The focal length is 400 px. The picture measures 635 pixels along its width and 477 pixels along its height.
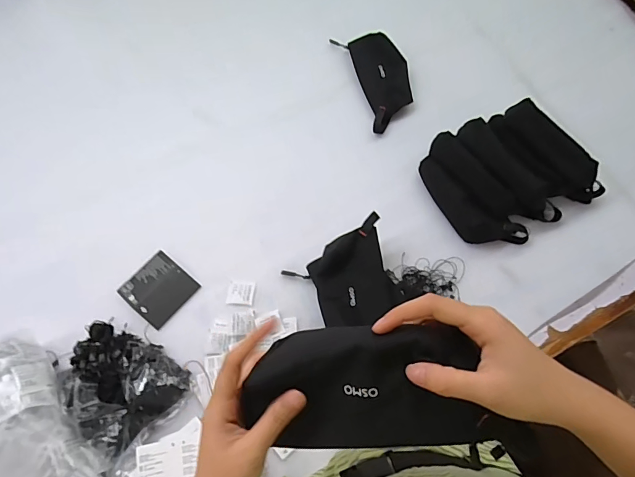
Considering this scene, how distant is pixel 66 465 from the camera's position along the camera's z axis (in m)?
0.503

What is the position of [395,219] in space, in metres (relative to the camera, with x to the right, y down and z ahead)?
(0.134, -0.031, 0.664)

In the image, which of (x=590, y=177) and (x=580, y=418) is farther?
(x=590, y=177)

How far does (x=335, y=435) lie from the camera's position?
0.305m

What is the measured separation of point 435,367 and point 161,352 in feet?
1.493

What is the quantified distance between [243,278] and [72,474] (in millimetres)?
318

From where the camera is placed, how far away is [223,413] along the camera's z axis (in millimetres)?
304

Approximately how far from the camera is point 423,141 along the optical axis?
0.722 m

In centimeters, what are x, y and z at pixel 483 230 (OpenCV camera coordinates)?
(27.0, -1.3, 62.9)

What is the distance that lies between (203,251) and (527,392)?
21.66 inches

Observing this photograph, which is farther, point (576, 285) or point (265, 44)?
point (265, 44)

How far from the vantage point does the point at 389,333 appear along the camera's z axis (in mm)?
285

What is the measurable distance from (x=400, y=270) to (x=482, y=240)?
0.487 feet

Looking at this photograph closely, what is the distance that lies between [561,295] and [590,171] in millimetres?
204

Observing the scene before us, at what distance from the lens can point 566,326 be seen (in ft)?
1.931

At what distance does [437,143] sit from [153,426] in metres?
0.606

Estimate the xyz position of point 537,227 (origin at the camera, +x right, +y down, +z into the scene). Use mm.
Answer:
(366, -18, 637)

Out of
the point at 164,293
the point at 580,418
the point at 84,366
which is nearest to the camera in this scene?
the point at 580,418

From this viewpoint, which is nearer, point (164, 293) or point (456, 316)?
point (456, 316)

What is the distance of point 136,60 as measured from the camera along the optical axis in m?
0.918

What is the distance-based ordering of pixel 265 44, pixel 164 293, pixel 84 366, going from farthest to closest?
1. pixel 265 44
2. pixel 164 293
3. pixel 84 366

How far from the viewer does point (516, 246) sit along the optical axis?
629 millimetres

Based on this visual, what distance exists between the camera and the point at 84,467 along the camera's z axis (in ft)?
1.675
